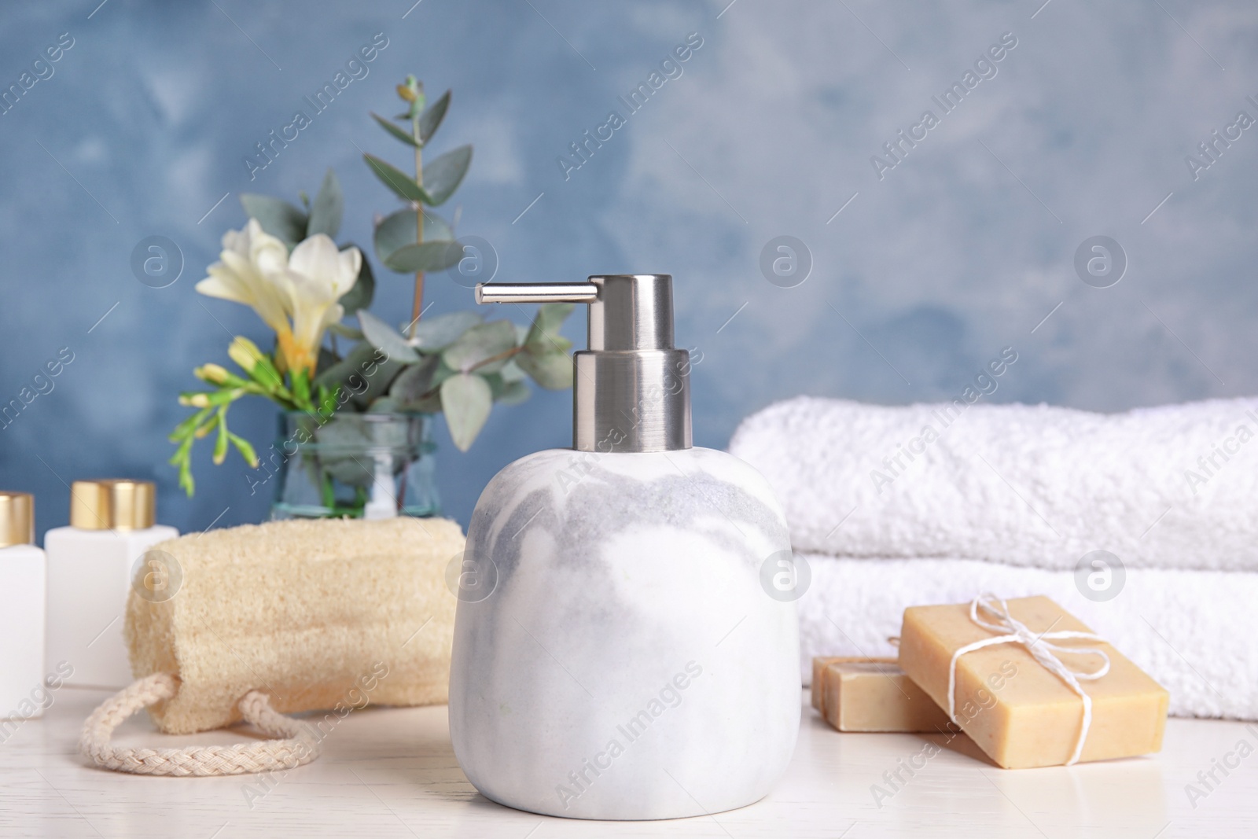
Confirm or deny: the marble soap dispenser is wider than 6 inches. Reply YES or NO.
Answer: NO
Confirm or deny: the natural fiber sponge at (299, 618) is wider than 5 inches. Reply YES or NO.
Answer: NO
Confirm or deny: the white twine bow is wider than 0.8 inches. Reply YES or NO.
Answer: YES
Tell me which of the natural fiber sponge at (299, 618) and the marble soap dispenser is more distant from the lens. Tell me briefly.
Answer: Probably the natural fiber sponge.
